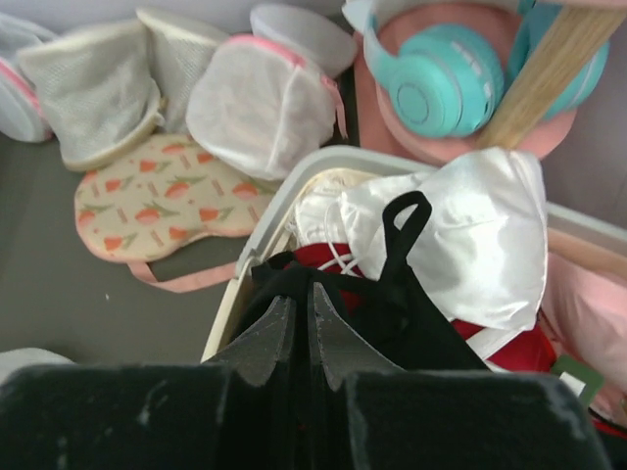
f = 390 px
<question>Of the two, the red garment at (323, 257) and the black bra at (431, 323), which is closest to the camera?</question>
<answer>The black bra.</answer>
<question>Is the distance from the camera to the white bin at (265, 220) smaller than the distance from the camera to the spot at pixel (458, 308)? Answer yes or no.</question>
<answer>No.</answer>
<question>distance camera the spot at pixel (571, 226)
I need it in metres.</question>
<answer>0.309 m.</answer>
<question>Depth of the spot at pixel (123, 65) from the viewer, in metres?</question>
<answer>0.481 m.</answer>
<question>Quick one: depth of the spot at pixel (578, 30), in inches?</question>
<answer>7.9 in.</answer>
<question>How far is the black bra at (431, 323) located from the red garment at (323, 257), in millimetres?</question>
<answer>105 mm.</answer>
